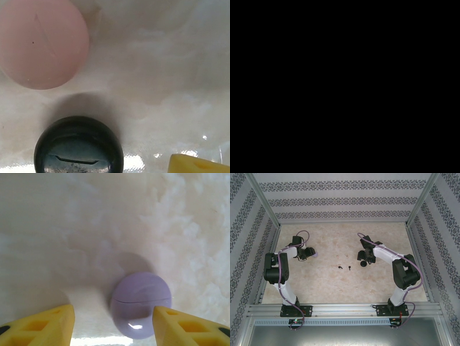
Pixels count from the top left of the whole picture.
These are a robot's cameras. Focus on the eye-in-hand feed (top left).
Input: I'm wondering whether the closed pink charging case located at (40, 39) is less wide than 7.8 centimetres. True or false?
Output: True
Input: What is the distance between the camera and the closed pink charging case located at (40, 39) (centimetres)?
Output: 10.8 centimetres
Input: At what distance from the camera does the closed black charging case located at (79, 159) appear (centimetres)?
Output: 11.9 centimetres
